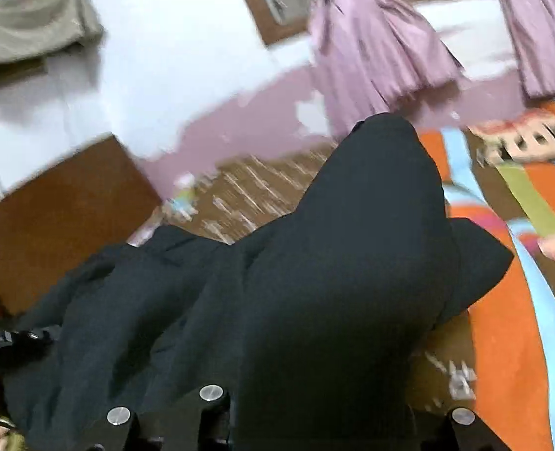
Depth estimate for the spot at (58,109), please. Answer in m. Roughly is fine. Tell me briefly.
The camera sees the spot at (58,109) at a depth of 0.97 m.
What's the distance to the spot at (523,168) from the camera position (m)? Roughly is fine. Tell me briefly.
The distance between the lens and the spot at (523,168) is 0.49 m.
Is the spot at (238,0) nearer the camera than the spot at (183,137) is?
yes
Guess how far the spot at (59,83) is from the lens. Answer in m. Roughly is fine. Tell me briefly.
The camera sees the spot at (59,83) at a depth of 0.97 m.
What's the camera depth reading for the spot at (182,24) (m)? Roughly is fine. Tell me briefly.
Along the camera's viewing axis, the spot at (182,24) is 0.93 m out.
Where along the depth axis is the spot at (261,33), counting from the camera (m)? Roughly is fine. Tell me briefly.
Along the camera's viewing axis, the spot at (261,33) is 0.89 m out.
